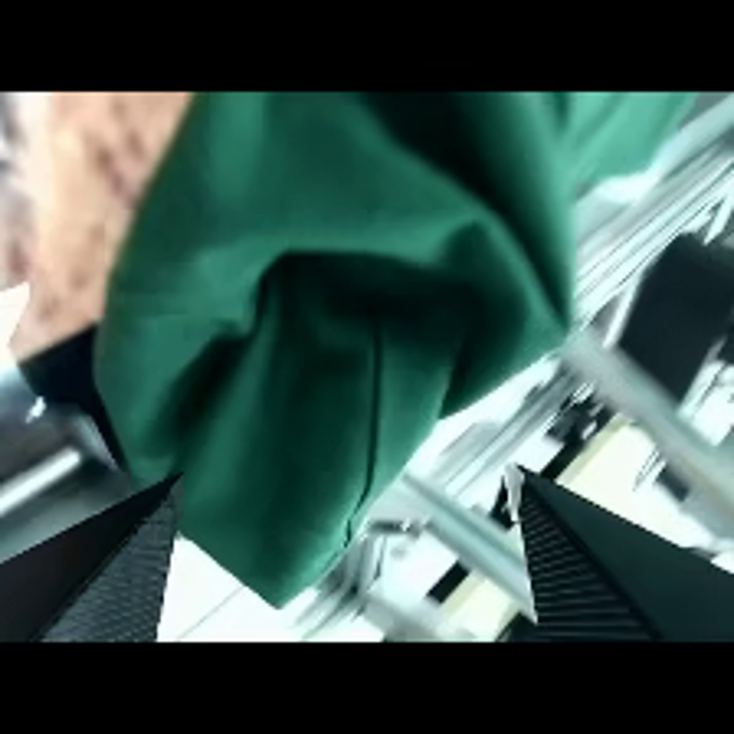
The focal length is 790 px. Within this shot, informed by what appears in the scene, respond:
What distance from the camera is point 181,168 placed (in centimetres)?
22.5

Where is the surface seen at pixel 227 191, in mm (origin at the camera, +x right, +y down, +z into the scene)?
(-34, -56, 234)

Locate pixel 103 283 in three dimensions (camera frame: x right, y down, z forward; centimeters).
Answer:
(-7.3, -2.9, 24.0)

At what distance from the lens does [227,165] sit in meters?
0.229

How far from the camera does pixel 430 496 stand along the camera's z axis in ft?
1.338

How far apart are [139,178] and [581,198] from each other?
31.7 centimetres

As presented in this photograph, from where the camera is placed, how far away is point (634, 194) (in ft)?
1.801

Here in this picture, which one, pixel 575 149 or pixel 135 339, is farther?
pixel 575 149

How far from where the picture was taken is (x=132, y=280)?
23.7cm

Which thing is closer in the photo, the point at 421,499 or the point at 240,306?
the point at 240,306

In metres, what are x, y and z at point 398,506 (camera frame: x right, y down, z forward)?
(0.029, 0.066, 0.408)

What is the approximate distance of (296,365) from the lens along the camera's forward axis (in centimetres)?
29.0

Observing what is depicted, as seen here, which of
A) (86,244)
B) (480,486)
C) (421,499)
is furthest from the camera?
(480,486)

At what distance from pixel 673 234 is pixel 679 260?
0.026 metres

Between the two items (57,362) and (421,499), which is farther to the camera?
(421,499)

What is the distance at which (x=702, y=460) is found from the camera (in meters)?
0.451

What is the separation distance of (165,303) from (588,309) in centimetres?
38.0

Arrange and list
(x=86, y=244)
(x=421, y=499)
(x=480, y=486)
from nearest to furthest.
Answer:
(x=86, y=244)
(x=421, y=499)
(x=480, y=486)

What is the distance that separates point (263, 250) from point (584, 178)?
0.271 metres

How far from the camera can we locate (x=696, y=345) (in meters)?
0.617

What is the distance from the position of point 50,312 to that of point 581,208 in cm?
34.5

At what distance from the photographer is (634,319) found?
0.648 m

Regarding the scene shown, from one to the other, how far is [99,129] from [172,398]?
0.324 feet
